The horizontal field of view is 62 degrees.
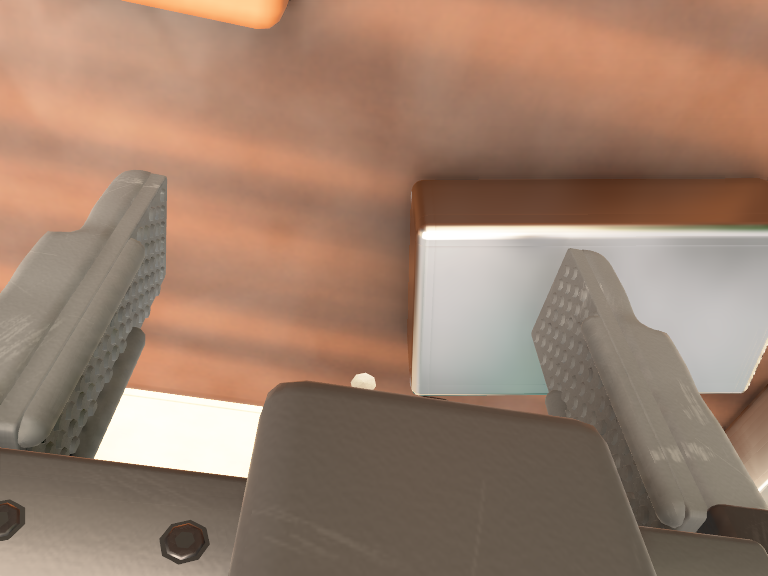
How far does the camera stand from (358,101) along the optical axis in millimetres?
200

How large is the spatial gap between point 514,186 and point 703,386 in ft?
0.320

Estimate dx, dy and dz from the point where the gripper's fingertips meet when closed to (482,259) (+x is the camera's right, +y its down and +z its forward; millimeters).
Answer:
(34, -2, 35)

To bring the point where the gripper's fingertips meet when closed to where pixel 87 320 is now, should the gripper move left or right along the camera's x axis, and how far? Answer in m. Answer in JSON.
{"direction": "left", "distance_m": 0.042}

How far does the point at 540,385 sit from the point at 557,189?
67 mm

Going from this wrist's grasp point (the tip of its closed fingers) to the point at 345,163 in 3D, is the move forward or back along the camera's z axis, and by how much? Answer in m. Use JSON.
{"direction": "forward", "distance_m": 0.054}

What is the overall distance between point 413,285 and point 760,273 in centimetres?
10.6

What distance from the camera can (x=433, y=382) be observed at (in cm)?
22.2

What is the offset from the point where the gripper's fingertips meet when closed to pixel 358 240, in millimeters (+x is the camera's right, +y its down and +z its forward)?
(-4, -10, 71)

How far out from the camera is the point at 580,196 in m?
0.203

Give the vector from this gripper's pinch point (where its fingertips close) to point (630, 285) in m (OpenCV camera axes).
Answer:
(0.081, 0.006, 0.041)

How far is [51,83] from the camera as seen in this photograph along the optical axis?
19.6cm

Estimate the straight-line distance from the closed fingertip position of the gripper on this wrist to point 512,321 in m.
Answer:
0.069

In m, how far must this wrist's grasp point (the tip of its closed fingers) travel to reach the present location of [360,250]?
0.074

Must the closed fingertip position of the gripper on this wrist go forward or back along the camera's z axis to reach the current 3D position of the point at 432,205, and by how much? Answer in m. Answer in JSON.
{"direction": "forward", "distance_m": 0.040}

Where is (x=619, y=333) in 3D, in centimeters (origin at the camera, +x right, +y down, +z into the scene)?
(4.7, 0.9, 13.0)

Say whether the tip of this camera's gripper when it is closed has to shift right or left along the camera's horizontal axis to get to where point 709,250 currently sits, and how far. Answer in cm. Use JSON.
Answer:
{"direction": "right", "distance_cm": 10.2}

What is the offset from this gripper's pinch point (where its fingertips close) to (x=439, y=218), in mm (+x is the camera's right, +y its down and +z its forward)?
(21, -14, 33)

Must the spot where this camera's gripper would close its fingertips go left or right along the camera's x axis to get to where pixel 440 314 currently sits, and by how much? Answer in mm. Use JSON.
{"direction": "right", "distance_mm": 23}

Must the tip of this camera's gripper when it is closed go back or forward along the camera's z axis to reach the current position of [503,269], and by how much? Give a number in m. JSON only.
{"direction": "forward", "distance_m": 0.037}
